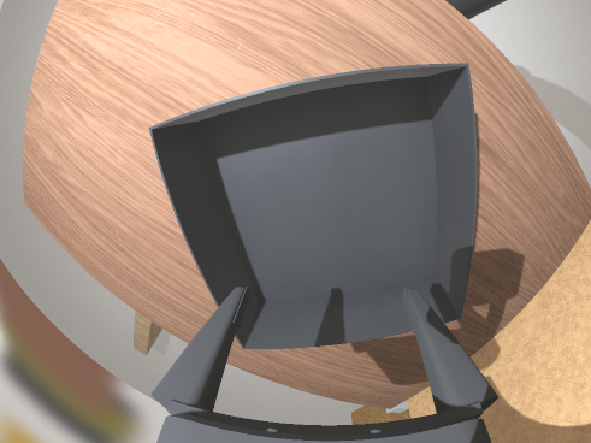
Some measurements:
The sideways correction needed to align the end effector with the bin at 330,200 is 0.4 centimeters right.
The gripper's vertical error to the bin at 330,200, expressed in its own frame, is 0.9 centimeters up.
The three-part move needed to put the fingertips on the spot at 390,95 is 6.3 centimeters right, 11.9 centimeters up and 13.6 centimeters forward.
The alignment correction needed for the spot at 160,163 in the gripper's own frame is 13.2 centimeters left and 7.3 centimeters up.
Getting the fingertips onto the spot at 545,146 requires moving 29.3 centimeters right, 8.5 centimeters up and 13.8 centimeters forward.
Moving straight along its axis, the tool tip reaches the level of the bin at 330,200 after 13.3 centimeters.
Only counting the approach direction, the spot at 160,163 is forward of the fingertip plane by 5.3 centimeters.
